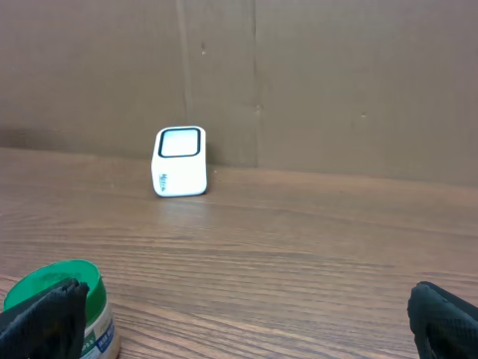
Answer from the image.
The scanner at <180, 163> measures 9.0 cm across.
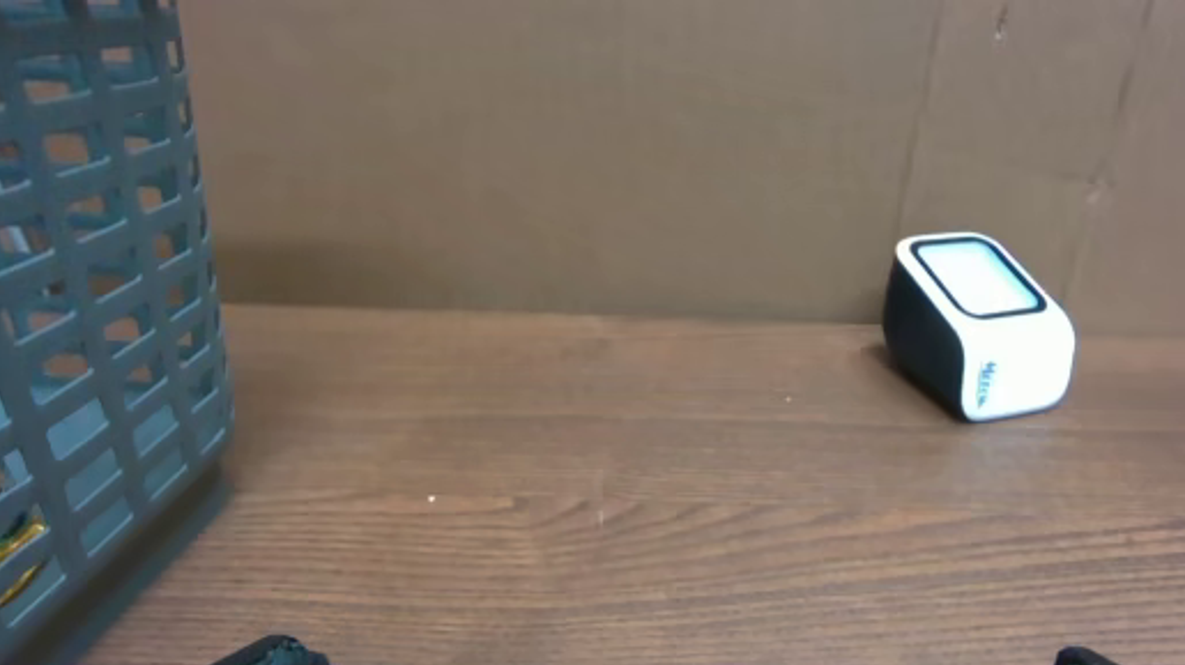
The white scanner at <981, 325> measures 14.6 cm across.
